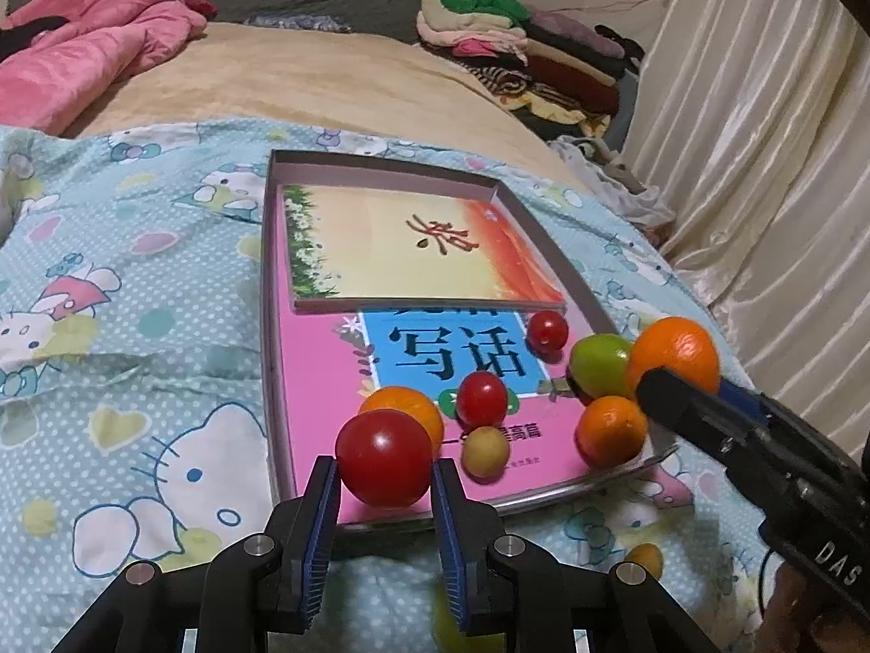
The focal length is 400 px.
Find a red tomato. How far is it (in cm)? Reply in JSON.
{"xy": [383, 458], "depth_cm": 10.9}
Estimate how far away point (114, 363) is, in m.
0.168
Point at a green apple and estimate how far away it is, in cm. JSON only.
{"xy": [597, 364], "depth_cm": 21.8}
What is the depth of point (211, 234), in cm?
24.7
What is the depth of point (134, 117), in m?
0.368
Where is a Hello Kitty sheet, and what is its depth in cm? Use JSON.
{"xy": [73, 312], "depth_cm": 17.2}
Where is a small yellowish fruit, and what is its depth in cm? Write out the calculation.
Pixel: (485, 453)
Opposite edges: (460, 455), (510, 455)
Size in pixels = 510 − 460 = 50 px
Physical size ≈ 2.4 cm
Distance = focal length × physical size ÷ size in pixels = 400 × 2.4 ÷ 50 = 19.2 cm
